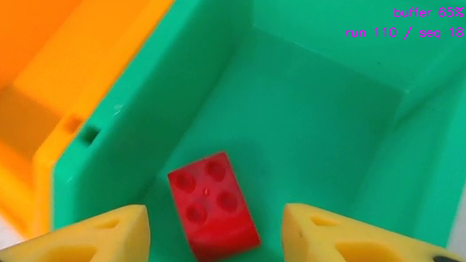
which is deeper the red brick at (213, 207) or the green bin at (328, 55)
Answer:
green bin
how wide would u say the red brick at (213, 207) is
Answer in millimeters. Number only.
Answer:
31
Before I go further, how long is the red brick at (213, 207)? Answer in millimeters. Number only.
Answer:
48
